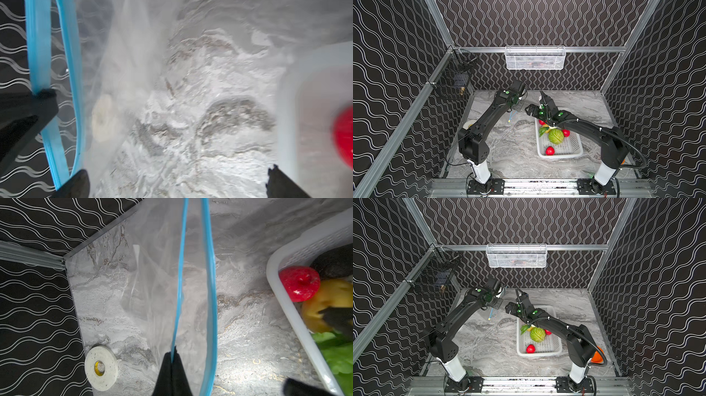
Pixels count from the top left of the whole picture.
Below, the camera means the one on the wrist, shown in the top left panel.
distance gripper fingertips→the zipper at (38, 28)? (Unit: inches) 4.9in
